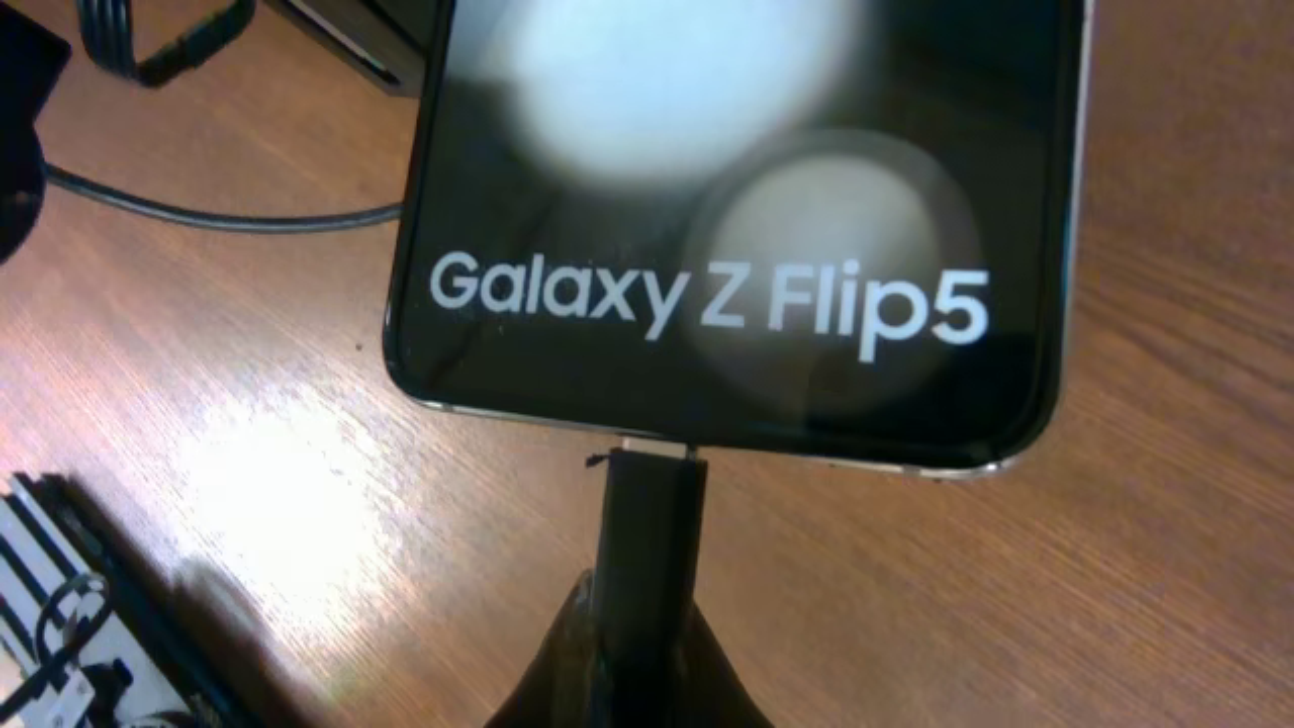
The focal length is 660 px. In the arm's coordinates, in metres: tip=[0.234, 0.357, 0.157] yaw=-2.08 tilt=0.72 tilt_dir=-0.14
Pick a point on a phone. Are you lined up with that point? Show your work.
Phone: pixel (734, 253)
Going straight down, the gripper lands at: (775, 552)
Offset right in the picture ≈ 0.020 m (as if seen from straight overhead; perspective puts the point's pixel left of the landing spot)
Offset up in the picture ≈ 0.038 m
Picture right, in the arm's axes = (cos(yaw), sin(yaw)) = (cos(-2.08), sin(-2.08)) = (-0.487, -0.873)
Picture up, in the arm's axes = (-sin(yaw), cos(yaw)) = (0.873, -0.487)
Move = offset right × picture right + offset up × picture up = 0.020 × (-0.487, -0.873) + 0.038 × (0.873, -0.487) = (0.023, -0.036) m
Goal = tip + move = (0.234, 0.357) + (0.023, -0.036) = (0.257, 0.321) m
Distance to move = √(0.023² + (-0.036)²) = 0.043 m
Lined up (within 0.02 m)? 0.043 ≥ 0.02, so no
